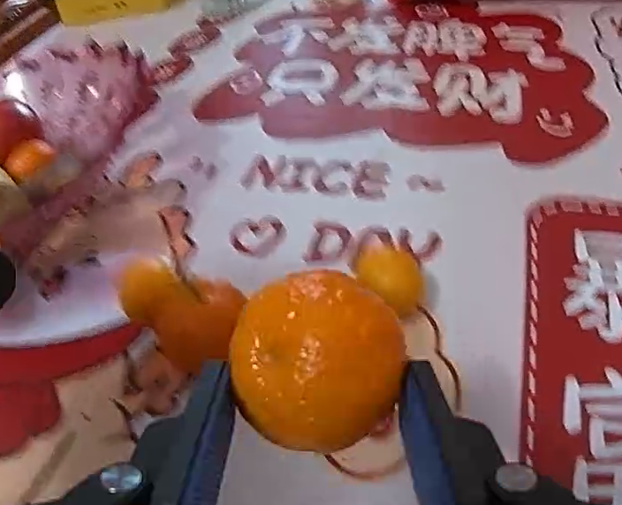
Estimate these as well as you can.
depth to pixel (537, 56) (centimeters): 41.6
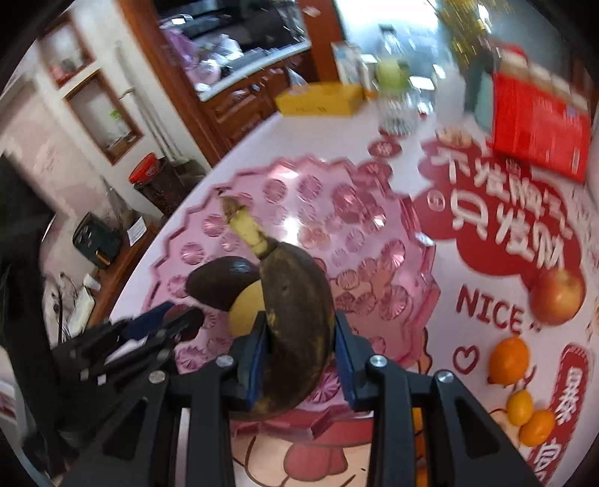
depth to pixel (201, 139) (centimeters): 99.6
